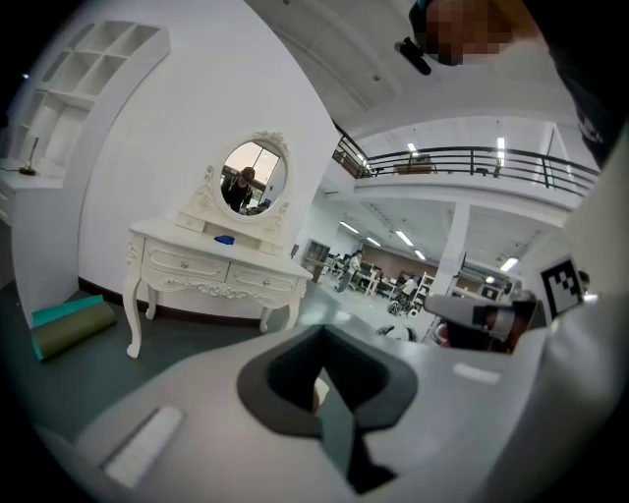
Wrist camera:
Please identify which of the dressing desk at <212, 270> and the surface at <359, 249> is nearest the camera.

the dressing desk at <212, 270>

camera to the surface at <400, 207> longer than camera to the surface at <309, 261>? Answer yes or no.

no

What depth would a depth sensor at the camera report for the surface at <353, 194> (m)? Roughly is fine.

3.5m

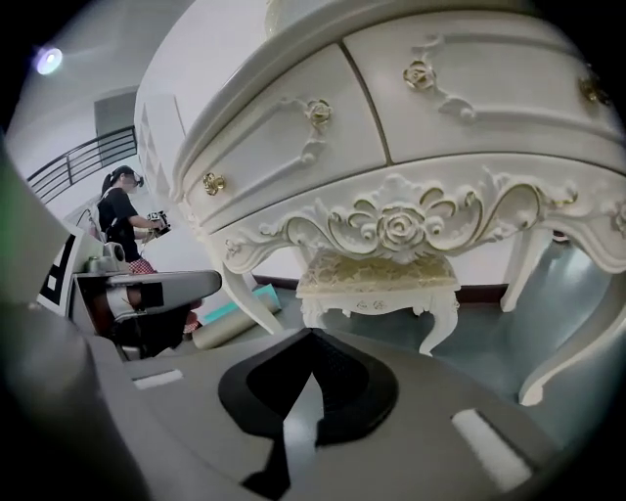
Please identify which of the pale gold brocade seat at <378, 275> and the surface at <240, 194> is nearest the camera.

the surface at <240, 194>

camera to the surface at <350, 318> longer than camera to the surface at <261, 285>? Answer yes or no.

no

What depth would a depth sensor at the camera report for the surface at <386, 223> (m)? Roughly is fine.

0.1m

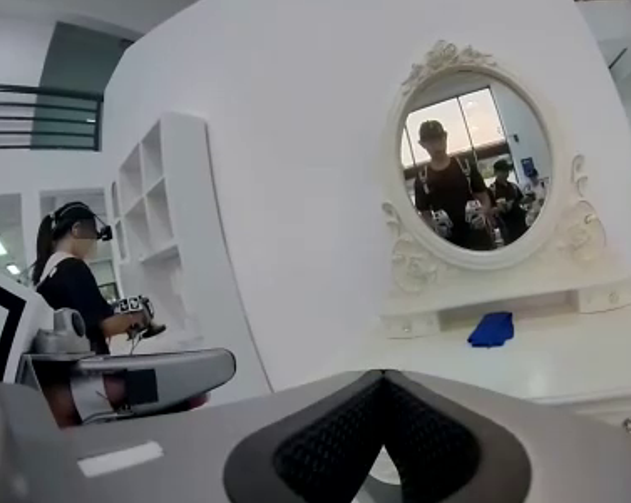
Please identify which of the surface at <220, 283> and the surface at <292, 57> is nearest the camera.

the surface at <292, 57>

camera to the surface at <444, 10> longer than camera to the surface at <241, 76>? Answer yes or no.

no

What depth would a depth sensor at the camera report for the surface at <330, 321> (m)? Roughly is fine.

1.0m

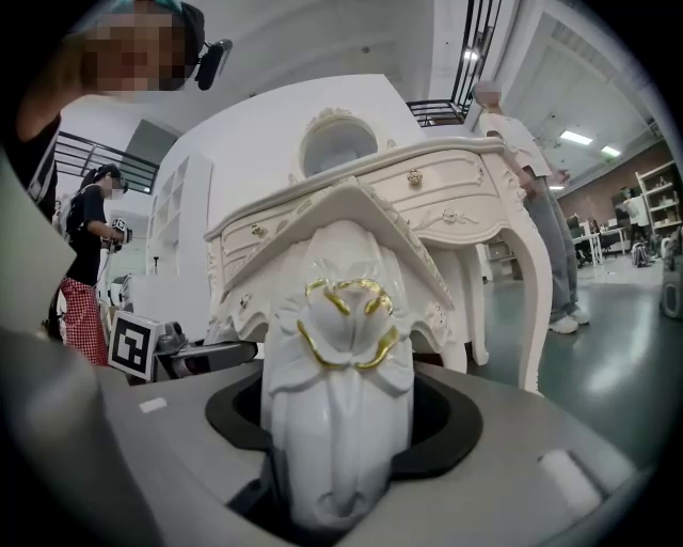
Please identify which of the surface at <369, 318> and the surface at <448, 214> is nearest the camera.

the surface at <369, 318>

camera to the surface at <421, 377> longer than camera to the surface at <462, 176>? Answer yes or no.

no

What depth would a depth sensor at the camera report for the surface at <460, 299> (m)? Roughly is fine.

0.6m

